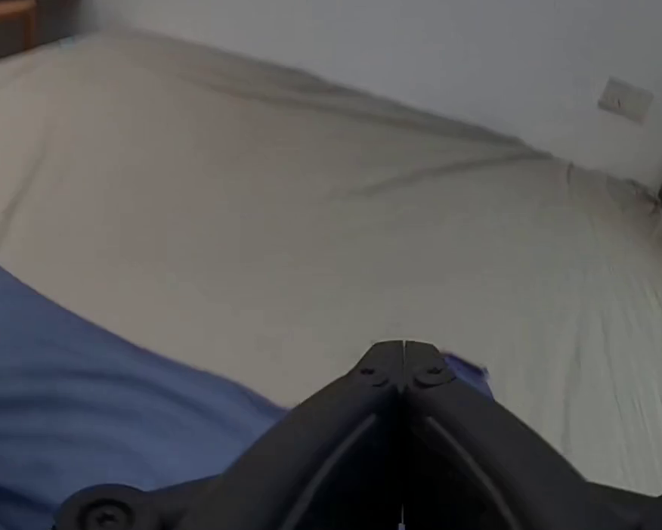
Checking: how far is pixel <381, 134> from my camera right now?
A) 57.5 centimetres
B) 99.7 centimetres
B
What's the camera's distance to pixel <389, 4>?
A) 106.4 centimetres
B) 66.5 centimetres
A
Does pixel <624, 260> appear deeper in the image than pixel <69, 35>?
A) No
B) Yes
A
Need depth of pixel <350, 282> from the camera.
A) 31.8 centimetres
B) 102.6 centimetres
C) 57.1 centimetres
C
Which would the camera see as farther away: pixel <252, 346> or pixel <556, 47>?
A) pixel <252, 346>
B) pixel <556, 47>
B
